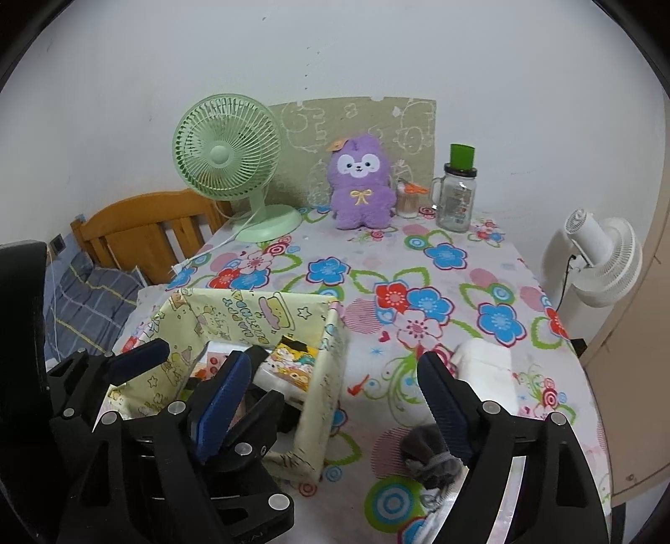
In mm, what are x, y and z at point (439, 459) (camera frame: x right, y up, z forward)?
(87, -141, 163)

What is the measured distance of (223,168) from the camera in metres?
0.397

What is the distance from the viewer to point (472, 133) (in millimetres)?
484

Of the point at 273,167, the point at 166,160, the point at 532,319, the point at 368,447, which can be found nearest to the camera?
the point at 368,447

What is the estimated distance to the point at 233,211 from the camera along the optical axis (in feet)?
2.321

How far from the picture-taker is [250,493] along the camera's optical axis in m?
0.063

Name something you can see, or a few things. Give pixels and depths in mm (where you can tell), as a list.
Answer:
- green desk fan (228, 155): 382 mm
- white fan (599, 260)
- grey bundled sock (427, 452): 173 mm
- white folded cloth (485, 368): 232 mm
- purple plush toy (362, 184): 504 mm

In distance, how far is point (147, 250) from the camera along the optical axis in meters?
0.793

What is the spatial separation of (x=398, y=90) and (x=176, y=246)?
85.2cm

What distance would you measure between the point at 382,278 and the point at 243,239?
328 mm

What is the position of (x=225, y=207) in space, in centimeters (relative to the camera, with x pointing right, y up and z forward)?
(-31.0, 22.9, 67.8)

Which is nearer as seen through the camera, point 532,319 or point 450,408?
point 450,408

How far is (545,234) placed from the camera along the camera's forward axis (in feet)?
1.977

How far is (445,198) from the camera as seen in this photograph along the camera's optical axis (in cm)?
48.6

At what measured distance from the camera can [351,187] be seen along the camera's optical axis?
509 mm

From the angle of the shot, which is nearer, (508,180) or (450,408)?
(450,408)

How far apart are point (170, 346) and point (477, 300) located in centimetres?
42.3

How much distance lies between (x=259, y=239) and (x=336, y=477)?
0.479 m
